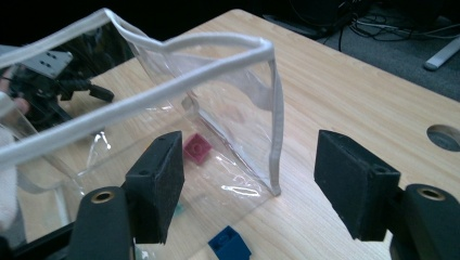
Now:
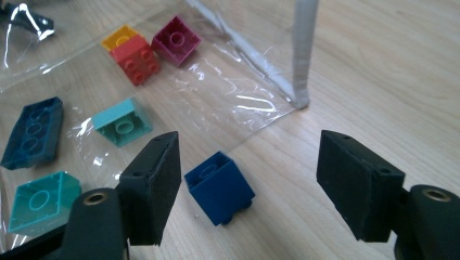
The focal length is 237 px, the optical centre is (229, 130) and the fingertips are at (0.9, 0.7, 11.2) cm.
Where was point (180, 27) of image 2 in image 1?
[199, 140]
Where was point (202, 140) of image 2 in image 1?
[216, 217]
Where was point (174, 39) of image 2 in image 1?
[195, 148]
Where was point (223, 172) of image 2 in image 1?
[234, 241]
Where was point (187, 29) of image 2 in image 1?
[204, 141]
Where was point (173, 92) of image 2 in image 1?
[193, 182]
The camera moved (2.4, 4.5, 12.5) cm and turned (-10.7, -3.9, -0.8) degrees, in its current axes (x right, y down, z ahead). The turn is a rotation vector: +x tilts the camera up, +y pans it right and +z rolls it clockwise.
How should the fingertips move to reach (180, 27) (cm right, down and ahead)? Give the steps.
Match in image 1: (199, 140)
Lens distortion: small
Without the rotation = (199, 140) rotated by (10.7, 3.9, 0.8) degrees = (215, 95)
Parallax in y = 95 - 27 = 68 px
Pixels from centre = 95 - 130 = -35 px
Depth = (focal length * move down - pixels from centre * move ahead) / parallax = (237 * 4.5 - (-35) * 12.5) / 68 = (1066.5 - (-437.5)) / 68 = 1504 / 68 = 22.1 cm
Right of the camera = (x - centre x) * depth / focal length = (180 - 229) * 22.1 / 237 = -4.6 cm
Down from the camera = (y - centre y) * depth / focal length = (27 - 130) * 22.1 / 237 = -9.6 cm
Offset = (right, down, depth) - fingertips = (-4.6, -9.6, 22.1) - (0.9, 0.7, 11.2) = (-5.5, -10.3, 10.9) cm
Between the fingers? no
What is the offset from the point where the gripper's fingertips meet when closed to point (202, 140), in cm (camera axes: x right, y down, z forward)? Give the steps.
Match in image 1: (216, 217)
Lens distortion: small
Without the rotation = (216, 217) rotated by (10.7, 3.9, 0.8) degrees = (232, 169)
Parallax in x = 232 - 202 = 30 px
Pixels from centre = 232 - 229 = 3 px
Depth = (focal length * move right - pixels from centre * move ahead) / parallax = (237 * 2.4 - 3 * 12.5) / 30 = (568.8 - 37.5) / 30 = 531.3 / 30 = 17.7 cm
Right of the camera = (x - centre x) * depth / focal length = (202 - 229) * 17.7 / 237 = -2.0 cm
Down from the camera = (y - centre y) * depth / focal length = (140 - 130) * 17.7 / 237 = 0.7 cm
Offset = (right, down, depth) - fingertips = (-2.0, 0.7, 17.7) - (0.9, 0.7, 11.2) = (-2.9, 0.0, 6.5) cm
Between the fingers? no
